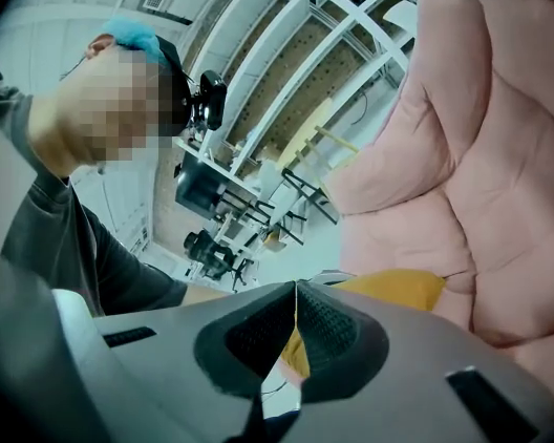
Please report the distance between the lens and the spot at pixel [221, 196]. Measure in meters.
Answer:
2.36 meters
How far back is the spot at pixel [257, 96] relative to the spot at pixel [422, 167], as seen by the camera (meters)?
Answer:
1.35 meters
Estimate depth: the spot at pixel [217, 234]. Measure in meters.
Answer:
2.70 meters
